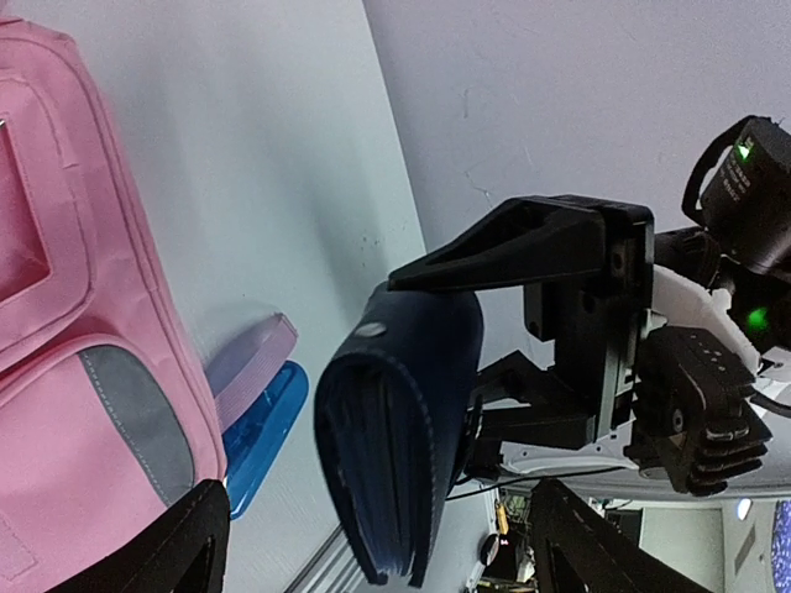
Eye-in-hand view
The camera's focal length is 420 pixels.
<question>Scanning sideways across the image, starting from which edge, right or left, would the pocket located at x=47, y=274 turn up later?</question>
<answer>right</answer>
<question>If you swept your gaze across the photo from one side edge to the other, which edge, right or left, should you start from to reach the pocket as late as possible?</question>
<answer>right</answer>
<question>To centre the grey reflective strip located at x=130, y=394 in the shot, which way should the camera pan, left or right?</question>
<answer>left</answer>
<question>If you had to point to where the grey reflective strip isn't, would you point left or right of centre?</question>
<answer>right</answer>
<question>Treating the picture as a map oriented with north at the top, which is further south: the pocket or the grey reflective strip?</question>
<answer>the grey reflective strip</answer>
